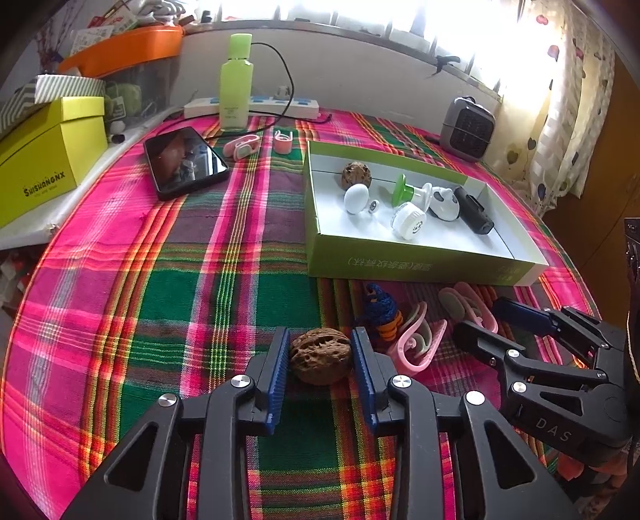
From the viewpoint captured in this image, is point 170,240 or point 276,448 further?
point 170,240

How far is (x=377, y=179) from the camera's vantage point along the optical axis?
9.97 inches

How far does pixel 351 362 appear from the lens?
0.348ft

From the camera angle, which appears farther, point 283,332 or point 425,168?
point 425,168

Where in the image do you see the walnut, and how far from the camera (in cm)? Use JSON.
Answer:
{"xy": [320, 355], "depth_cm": 10.1}

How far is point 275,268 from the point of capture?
0.16m

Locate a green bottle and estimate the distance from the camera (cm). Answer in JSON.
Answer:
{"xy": [236, 82], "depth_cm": 24.7}

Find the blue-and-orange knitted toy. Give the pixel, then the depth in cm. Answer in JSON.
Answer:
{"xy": [382, 312], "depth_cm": 12.6}

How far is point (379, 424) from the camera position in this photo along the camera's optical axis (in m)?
0.06

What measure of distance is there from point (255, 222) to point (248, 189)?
50 millimetres

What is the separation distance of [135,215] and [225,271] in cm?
11.2

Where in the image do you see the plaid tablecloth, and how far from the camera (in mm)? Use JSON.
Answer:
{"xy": [168, 304], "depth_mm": 126}

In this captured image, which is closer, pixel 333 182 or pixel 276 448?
pixel 276 448

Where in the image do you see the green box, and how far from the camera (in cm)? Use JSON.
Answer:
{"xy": [420, 266], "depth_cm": 15.1}

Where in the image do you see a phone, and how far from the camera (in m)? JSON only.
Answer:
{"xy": [182, 162], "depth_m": 0.208}

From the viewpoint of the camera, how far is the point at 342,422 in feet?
0.34

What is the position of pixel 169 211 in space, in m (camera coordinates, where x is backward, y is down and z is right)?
(-0.174, -0.050, -0.126)

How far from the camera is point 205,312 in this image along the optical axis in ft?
0.42

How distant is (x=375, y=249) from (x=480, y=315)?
3.60 inches

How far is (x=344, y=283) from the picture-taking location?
15.7cm

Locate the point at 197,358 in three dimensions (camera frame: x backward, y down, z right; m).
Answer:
(-0.110, 0.045, -0.063)

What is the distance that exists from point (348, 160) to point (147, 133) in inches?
13.83

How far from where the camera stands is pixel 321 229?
0.604ft
